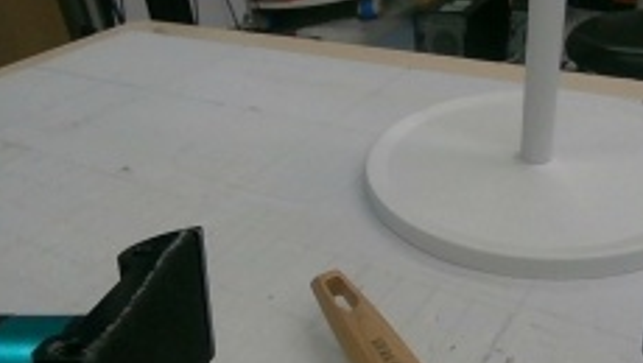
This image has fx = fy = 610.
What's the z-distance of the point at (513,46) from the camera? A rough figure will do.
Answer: About 1914 millimeters.
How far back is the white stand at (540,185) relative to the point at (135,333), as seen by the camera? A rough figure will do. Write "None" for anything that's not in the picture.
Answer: About 261 millimeters.
